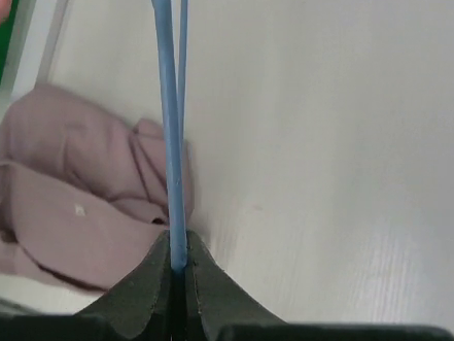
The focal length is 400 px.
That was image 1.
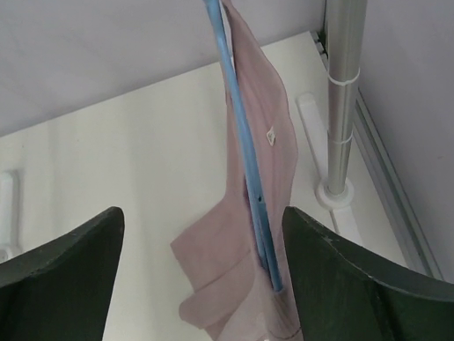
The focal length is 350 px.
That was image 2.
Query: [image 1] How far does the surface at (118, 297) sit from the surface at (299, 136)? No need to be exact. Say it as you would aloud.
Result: Thirty-six centimetres
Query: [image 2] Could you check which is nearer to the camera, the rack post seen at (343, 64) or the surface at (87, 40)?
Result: The rack post seen at (343, 64)
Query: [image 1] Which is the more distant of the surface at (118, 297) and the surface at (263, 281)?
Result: The surface at (263, 281)
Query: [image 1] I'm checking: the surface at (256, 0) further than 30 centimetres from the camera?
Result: Yes
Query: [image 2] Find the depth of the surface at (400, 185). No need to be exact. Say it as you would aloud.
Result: Fifty-eight centimetres
